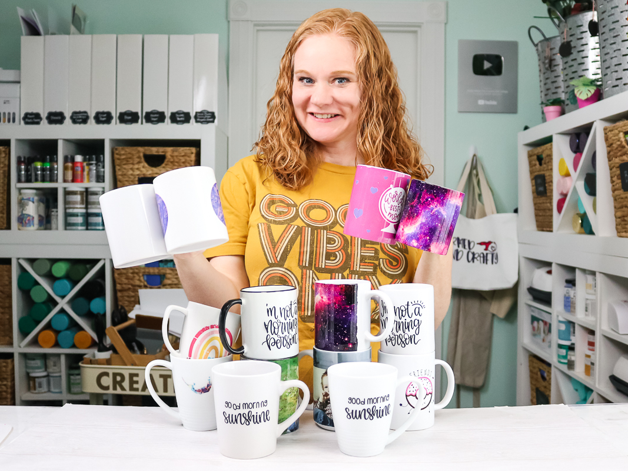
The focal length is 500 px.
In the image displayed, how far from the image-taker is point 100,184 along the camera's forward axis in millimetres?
1993

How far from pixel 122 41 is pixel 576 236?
72.5 inches

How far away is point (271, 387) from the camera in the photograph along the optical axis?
56cm

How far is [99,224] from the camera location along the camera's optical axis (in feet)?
6.60

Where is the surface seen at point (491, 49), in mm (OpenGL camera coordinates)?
(816, 858, -2328)

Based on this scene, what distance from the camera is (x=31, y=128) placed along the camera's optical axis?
1997mm

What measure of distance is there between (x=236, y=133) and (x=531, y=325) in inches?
60.6

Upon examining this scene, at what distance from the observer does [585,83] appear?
1.63 meters

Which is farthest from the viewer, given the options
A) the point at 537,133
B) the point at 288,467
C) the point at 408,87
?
the point at 408,87

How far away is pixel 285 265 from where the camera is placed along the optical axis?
3.33ft

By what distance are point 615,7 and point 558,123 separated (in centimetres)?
45

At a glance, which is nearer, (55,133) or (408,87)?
(55,133)

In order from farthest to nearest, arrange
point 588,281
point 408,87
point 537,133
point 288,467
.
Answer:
point 408,87 > point 537,133 > point 588,281 > point 288,467

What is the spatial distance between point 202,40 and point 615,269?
1.68 metres

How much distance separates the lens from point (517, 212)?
7.64ft

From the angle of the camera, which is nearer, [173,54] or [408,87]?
[173,54]

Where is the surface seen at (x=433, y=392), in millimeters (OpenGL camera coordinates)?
(155, -204, -656)

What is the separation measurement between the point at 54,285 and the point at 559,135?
2.00m

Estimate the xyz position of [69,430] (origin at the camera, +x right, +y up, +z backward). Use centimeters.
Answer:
(-32, -25, -65)

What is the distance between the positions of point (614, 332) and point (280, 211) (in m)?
1.09

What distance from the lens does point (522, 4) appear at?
7.61ft

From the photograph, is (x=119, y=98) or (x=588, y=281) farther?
(x=119, y=98)

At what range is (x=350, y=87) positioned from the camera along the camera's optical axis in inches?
39.7
